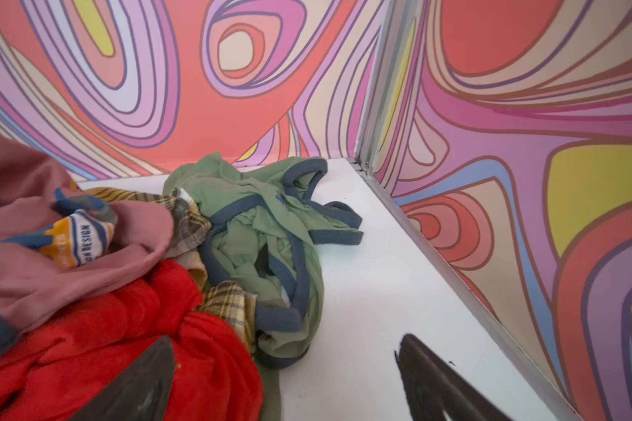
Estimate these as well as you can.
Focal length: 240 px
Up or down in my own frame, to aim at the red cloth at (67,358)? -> down
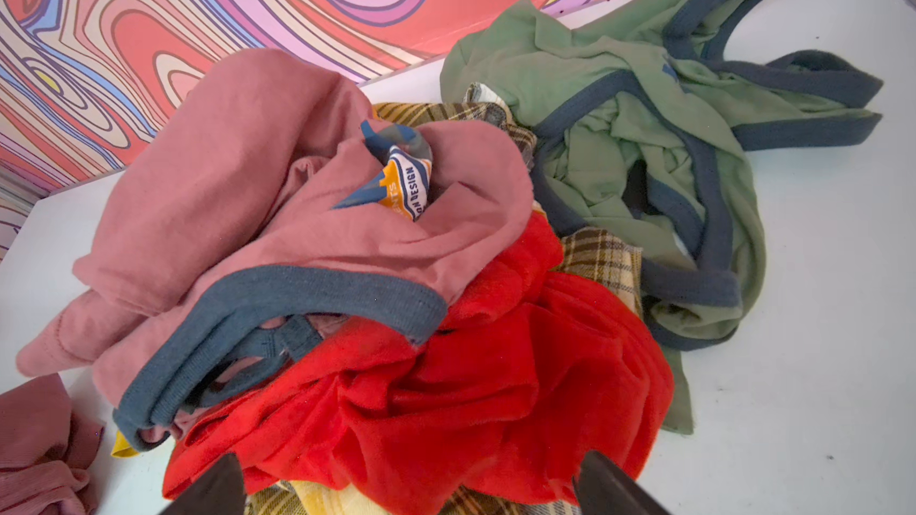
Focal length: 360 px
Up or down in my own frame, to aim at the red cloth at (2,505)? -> down
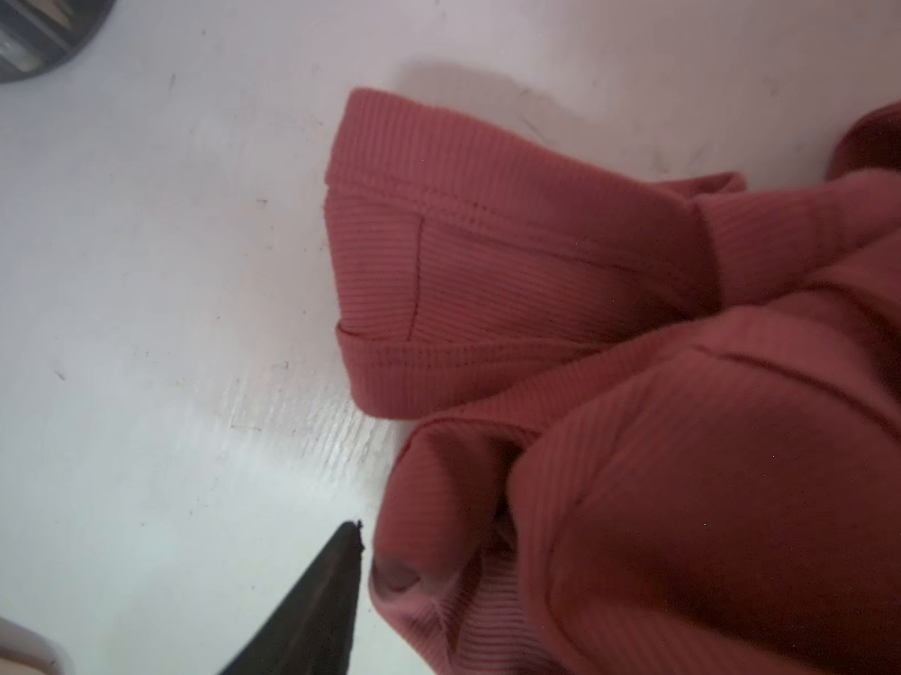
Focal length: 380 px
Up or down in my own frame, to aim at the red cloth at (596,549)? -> up
